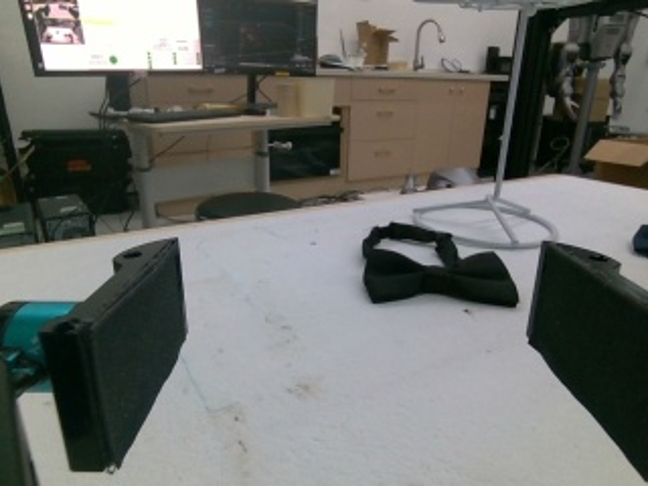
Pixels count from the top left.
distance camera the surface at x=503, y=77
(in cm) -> approximately 334.1 cm
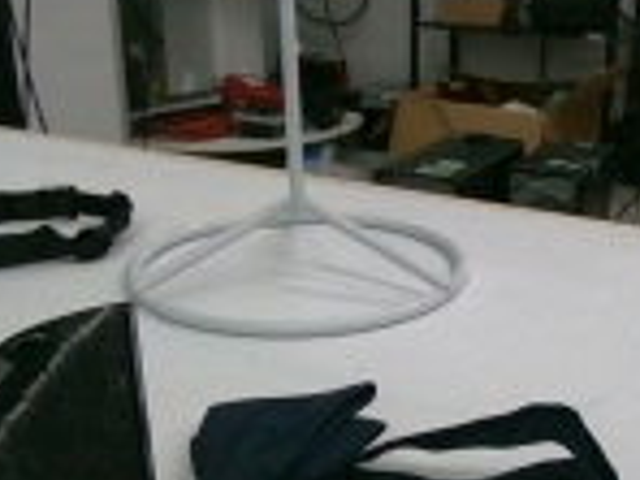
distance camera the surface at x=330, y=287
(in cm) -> approximately 37.1 cm
